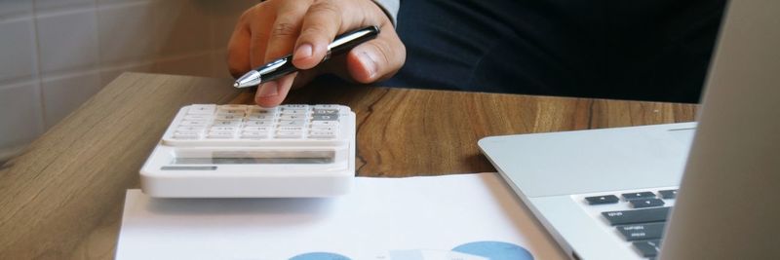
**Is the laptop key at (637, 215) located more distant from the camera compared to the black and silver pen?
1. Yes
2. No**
2

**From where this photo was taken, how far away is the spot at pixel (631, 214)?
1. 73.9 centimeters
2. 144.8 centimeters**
1

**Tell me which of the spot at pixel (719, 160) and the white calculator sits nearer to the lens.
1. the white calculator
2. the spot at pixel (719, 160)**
2

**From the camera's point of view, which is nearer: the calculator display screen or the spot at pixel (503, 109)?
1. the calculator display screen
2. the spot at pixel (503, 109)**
1

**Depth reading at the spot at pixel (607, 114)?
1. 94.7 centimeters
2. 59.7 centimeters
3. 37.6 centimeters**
1

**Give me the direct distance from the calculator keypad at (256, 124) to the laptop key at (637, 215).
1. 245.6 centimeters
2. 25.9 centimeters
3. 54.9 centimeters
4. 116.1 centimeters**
2

